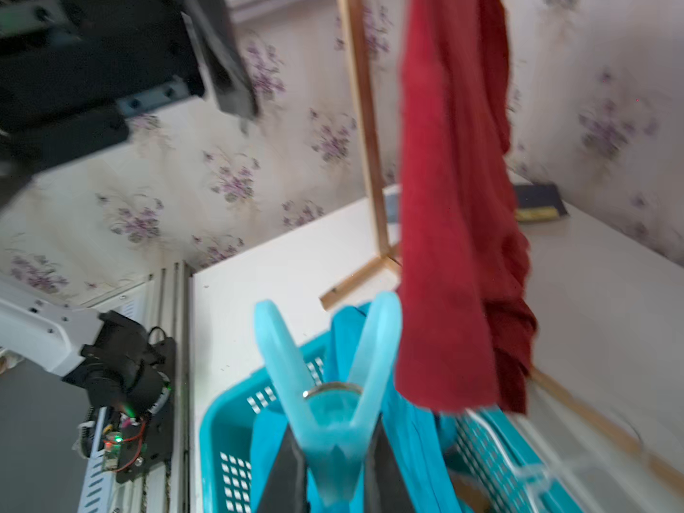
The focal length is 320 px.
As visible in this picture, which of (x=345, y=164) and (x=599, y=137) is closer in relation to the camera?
(x=599, y=137)

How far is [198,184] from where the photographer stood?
665mm

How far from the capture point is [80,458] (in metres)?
0.45

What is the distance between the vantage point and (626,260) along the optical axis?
484 mm

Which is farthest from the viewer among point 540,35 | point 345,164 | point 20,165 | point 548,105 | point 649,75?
point 345,164

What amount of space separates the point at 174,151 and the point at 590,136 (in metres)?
0.74

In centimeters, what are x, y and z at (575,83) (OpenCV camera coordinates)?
(38.4, -26.7, 53.1)

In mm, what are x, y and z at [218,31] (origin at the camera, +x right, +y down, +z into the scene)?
(-61, -104, 156)

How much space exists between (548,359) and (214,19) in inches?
18.62

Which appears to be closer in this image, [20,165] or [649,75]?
[20,165]

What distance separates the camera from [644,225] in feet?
1.69

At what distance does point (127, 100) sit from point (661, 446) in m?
0.53

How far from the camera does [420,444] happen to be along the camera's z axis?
0.25m

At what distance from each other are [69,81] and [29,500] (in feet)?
1.79

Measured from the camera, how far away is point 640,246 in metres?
0.50

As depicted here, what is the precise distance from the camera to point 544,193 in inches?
23.67

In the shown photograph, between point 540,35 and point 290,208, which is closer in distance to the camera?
point 540,35

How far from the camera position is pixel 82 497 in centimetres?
41.8

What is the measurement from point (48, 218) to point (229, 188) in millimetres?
331

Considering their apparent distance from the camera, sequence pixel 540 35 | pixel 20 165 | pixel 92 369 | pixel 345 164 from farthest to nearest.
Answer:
pixel 345 164, pixel 540 35, pixel 92 369, pixel 20 165

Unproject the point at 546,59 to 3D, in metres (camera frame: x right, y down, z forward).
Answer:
(0.355, -0.321, 0.559)

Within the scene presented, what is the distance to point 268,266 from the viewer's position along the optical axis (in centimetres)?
64.7

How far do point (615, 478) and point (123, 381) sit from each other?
55.5 centimetres
